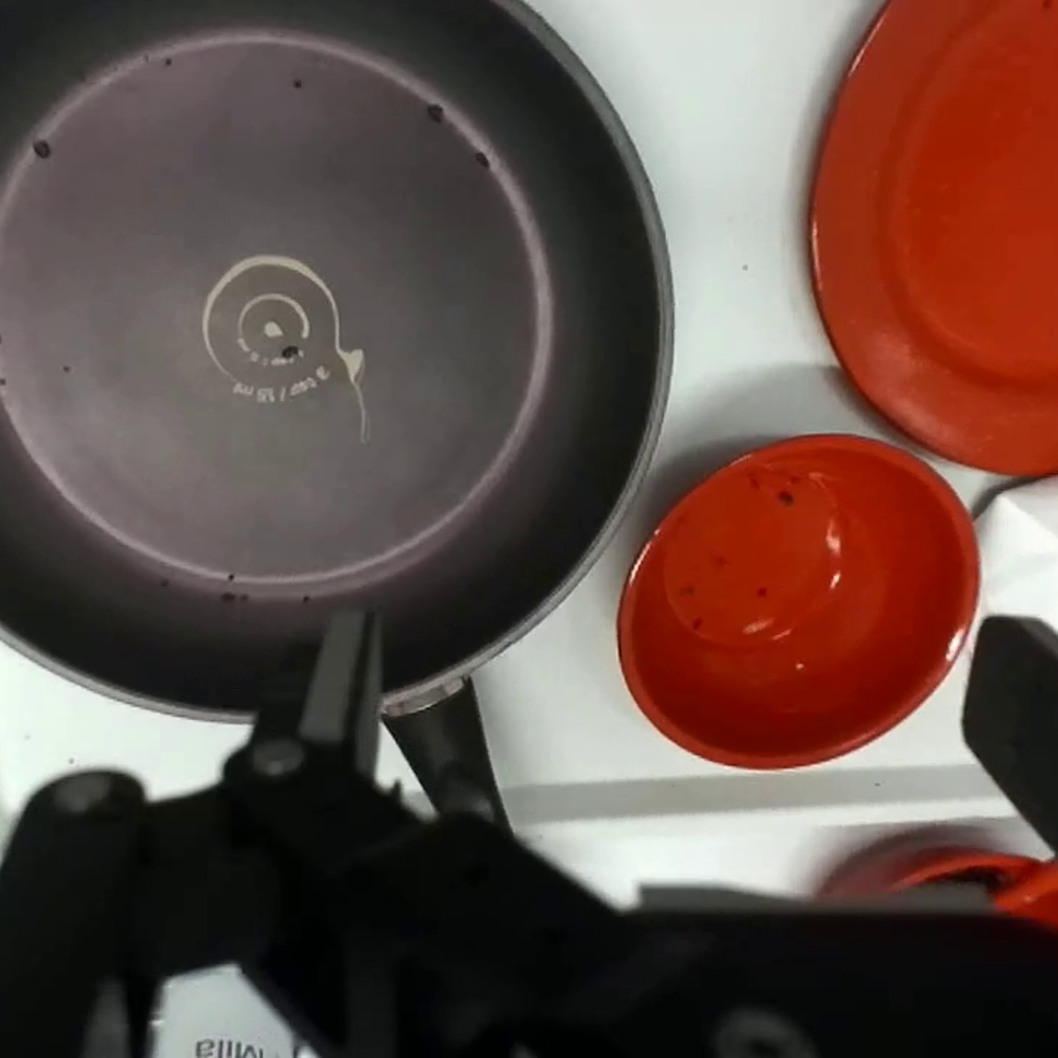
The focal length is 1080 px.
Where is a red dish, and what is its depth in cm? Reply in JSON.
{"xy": [795, 614], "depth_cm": 53.9}
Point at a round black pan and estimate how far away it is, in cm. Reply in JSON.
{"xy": [247, 325], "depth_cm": 45.9}
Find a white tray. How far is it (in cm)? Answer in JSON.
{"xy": [717, 71], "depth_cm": 44.0}
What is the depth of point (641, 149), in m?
0.448
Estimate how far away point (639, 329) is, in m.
0.436
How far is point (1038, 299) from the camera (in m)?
0.494
